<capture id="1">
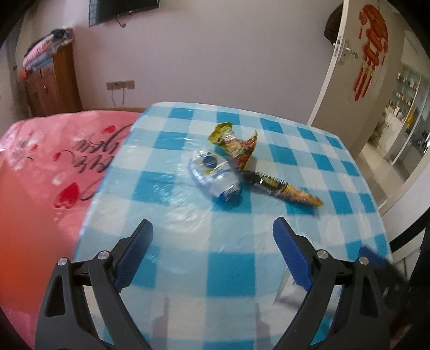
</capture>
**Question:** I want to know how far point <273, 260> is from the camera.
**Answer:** 0.178 m.

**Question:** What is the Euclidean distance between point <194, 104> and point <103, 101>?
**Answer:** 1.614 m.

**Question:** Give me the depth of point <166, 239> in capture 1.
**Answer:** 0.184 m.

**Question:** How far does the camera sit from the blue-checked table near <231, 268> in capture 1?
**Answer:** 0.169 m.

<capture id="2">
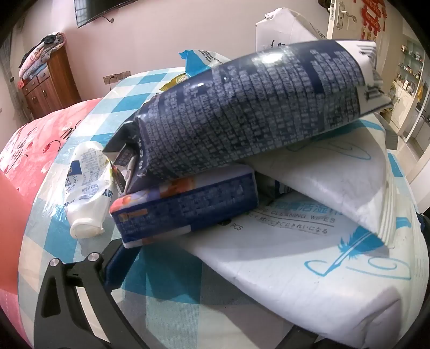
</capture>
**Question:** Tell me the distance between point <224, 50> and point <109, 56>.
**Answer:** 1.068 m.

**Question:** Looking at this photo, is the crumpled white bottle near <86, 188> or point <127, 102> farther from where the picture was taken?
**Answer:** Point <127, 102>.

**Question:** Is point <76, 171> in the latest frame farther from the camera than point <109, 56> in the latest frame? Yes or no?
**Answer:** No.

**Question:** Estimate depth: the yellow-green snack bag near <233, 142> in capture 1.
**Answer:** 0.259 m.

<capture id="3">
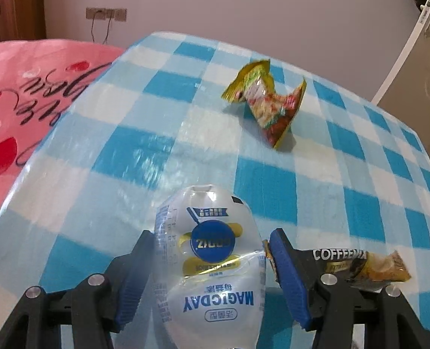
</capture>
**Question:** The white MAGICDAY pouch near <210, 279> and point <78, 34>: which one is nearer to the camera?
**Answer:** The white MAGICDAY pouch near <210, 279>.

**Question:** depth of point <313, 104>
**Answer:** 0.296 m.

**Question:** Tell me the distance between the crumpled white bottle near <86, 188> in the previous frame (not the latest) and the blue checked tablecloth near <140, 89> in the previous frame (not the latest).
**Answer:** 0.241 m.

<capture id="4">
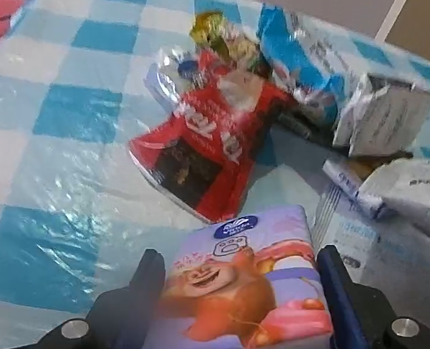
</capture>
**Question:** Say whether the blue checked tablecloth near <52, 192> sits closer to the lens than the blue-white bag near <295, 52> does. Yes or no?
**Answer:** Yes.

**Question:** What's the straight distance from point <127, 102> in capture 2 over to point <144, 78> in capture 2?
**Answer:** 0.120 m.

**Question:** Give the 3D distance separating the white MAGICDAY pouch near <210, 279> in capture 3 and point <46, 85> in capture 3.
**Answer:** 0.505 m.

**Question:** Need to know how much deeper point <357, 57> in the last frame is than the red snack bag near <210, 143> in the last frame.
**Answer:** 0.225 m.

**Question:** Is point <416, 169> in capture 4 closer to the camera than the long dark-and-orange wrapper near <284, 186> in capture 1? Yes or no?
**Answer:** Yes.

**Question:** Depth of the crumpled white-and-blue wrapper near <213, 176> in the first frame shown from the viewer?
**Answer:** 0.234 m.

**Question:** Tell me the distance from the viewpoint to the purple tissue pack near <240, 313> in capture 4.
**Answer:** 0.093 m.

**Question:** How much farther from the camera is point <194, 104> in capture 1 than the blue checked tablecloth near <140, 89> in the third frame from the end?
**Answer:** 0.144 m.

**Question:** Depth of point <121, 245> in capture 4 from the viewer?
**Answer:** 0.190 m.

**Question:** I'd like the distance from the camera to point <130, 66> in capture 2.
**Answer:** 1.123 m.

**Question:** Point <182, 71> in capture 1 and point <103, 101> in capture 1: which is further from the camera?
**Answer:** Point <103, 101> in capture 1.

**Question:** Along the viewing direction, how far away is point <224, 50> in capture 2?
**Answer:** 1.008 m.

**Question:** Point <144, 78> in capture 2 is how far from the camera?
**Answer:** 0.307 m.

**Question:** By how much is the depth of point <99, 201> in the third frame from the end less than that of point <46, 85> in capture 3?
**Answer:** 0.261 m.

